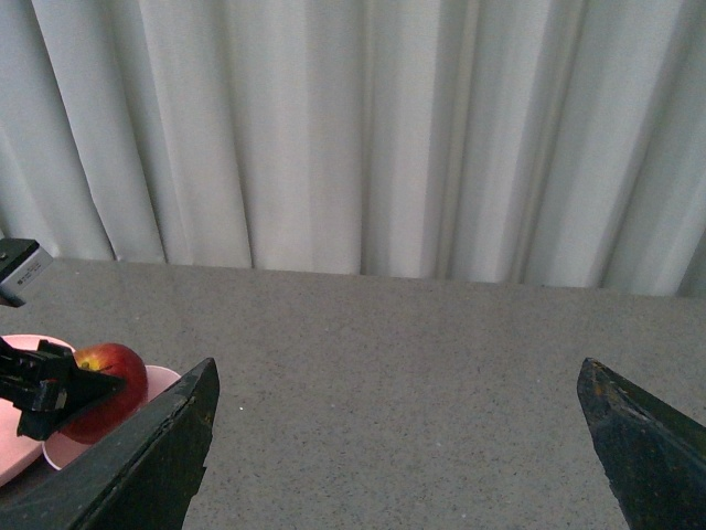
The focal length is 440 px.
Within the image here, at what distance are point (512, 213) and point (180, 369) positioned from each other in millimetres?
493

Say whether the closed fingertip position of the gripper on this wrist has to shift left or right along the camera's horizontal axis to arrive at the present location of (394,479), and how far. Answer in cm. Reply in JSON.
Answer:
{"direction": "right", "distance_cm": 2.9}

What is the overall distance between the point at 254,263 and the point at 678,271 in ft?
2.151

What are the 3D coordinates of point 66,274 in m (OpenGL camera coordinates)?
(-0.454, -0.006, -0.690)

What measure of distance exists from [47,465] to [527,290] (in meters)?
0.620

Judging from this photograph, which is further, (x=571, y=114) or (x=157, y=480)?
(x=571, y=114)

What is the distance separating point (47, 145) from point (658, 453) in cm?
74.8

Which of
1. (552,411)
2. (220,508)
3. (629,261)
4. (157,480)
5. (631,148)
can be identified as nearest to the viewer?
(157,480)

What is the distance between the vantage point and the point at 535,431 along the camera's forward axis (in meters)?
0.437

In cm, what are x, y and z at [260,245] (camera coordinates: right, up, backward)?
(-14.9, 4.0, -70.6)

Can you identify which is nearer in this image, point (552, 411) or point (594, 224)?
point (552, 411)

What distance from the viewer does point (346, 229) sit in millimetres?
667

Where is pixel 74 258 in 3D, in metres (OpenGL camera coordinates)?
(-0.470, 0.019, -0.733)

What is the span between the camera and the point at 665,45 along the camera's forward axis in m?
0.506

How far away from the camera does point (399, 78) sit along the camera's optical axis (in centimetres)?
55.5

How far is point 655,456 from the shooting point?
0.077 meters

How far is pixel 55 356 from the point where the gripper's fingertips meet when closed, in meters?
0.330

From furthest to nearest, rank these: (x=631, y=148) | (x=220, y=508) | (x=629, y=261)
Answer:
(x=629, y=261) → (x=631, y=148) → (x=220, y=508)

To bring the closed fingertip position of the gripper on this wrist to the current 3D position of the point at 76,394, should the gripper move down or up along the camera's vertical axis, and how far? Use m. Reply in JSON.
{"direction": "down", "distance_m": 0.076}

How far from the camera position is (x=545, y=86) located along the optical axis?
0.547m

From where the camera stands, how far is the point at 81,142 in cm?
59.3

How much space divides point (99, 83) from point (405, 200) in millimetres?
432

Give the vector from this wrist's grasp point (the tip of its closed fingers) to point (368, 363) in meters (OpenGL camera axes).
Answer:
(0.010, -0.088, -0.419)

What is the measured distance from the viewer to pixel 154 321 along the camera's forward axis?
1.933 ft

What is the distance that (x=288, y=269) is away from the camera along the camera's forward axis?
0.718 m

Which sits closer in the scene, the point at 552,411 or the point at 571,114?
the point at 552,411

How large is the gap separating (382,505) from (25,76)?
2.172 feet
